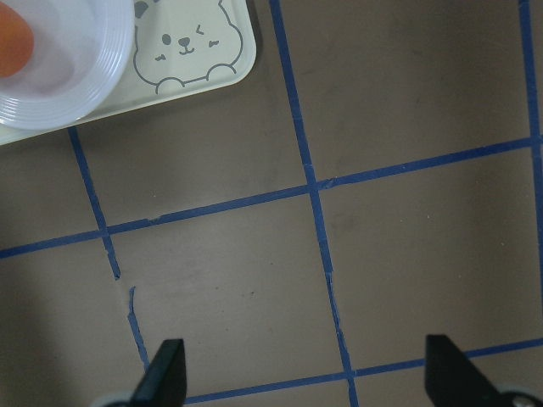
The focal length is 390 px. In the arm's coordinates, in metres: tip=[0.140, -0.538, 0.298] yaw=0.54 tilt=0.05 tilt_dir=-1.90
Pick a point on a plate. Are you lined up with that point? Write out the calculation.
Plate: pixel (83, 37)
Where the gripper would land: (294, 218)
Offset right in the image ≈ -0.213 m
Offset up in the image ≈ 0.197 m
Image right, in the arm's axes = (cos(yaw), sin(yaw)) = (cos(0.54), sin(0.54)) = (0.858, 0.514)
Image up, in the arm's axes = (-sin(yaw), cos(yaw)) = (-0.514, 0.858)
Move = offset right · image right + offset up · image up = -0.213 · (0.858, 0.514) + 0.197 · (-0.514, 0.858) = (-0.284, 0.060) m
Target = tip + move = (0.140, -0.538) + (-0.284, 0.060) = (-0.144, -0.478) m
Distance to move = √((-0.284)² + 0.060²) = 0.290 m
Lined up (within 0.02 m)? 0.290 ≥ 0.02, so no
